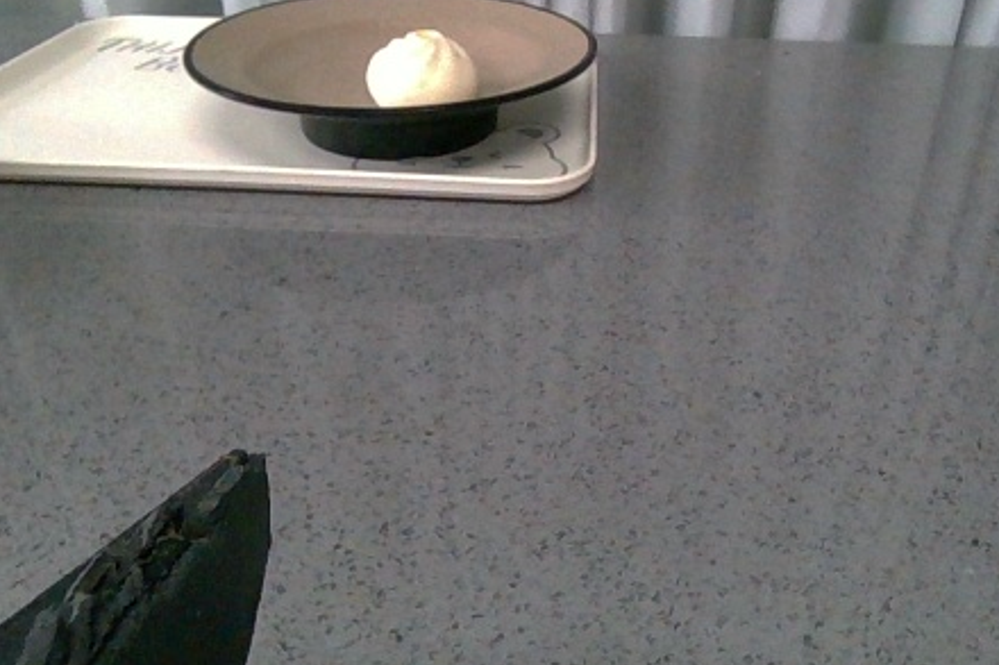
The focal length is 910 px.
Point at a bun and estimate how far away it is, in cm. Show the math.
Pixel: (418, 69)
Opposite edges: (365, 71), (474, 64)
Apparent size = sqrt((474 - 365)^2 + (71 - 64)^2) = 109 px
Real size ≈ 5.7 cm
Distance = focal length * real size / apparent size = 910 * 5.7 / 109 = 47.6 cm
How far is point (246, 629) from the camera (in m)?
0.093
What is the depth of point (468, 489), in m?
0.275
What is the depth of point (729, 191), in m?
0.469
